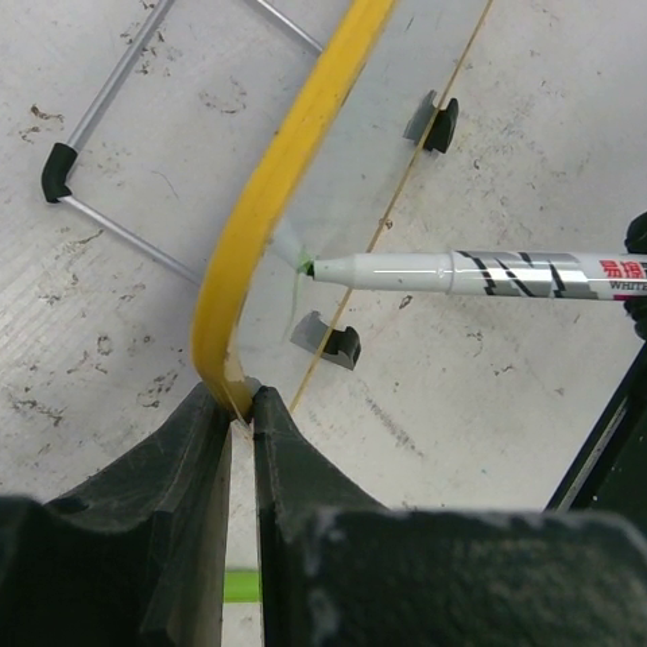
you're the gripper. is the marker seen at <609, 276> less than 3.6 cm from your fingertips? Return JSON.
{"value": false}
